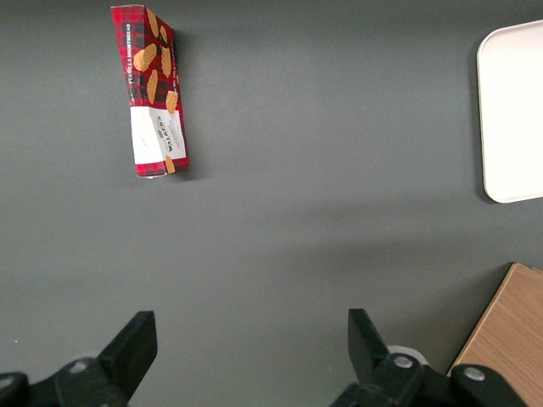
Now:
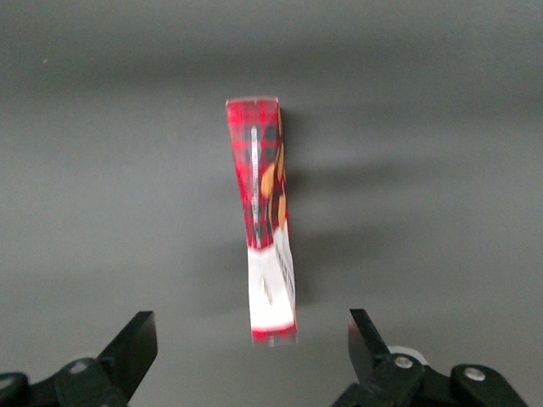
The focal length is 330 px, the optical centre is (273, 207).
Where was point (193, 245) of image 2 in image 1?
[115, 131]
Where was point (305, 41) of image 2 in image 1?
out of view
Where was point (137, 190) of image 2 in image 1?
[74, 88]
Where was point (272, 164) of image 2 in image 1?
[143, 50]
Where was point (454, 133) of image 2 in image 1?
[297, 49]
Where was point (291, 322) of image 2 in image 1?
[161, 161]
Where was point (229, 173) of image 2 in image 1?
hidden
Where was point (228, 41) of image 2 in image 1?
out of view
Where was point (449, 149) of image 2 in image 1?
[294, 61]
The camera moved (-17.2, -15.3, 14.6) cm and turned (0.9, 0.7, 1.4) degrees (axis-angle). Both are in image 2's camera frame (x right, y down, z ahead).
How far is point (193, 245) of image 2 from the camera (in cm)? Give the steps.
In image 1: (115, 131)
Lens distortion: small
With the camera's turn undone = (115, 131) rotated by (-0.9, -0.7, -1.4) degrees = (109, 140)
Shift in y = 140 − 245 = -105 px
Pixels from centre = 140 − 207 = -67 px
Depth = (focal length × move down − pixels from centre × move ahead) / shift = (330 × (-15.3) − (-67) × 14.6) / (-105) = (-5049 − (-978.2)) / (-105) = -4070.8 / (-105) = 38.8 cm
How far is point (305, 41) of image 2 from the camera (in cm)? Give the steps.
In image 1: out of view, so can't triangulate
Estimated depth ≈ 33.9 cm
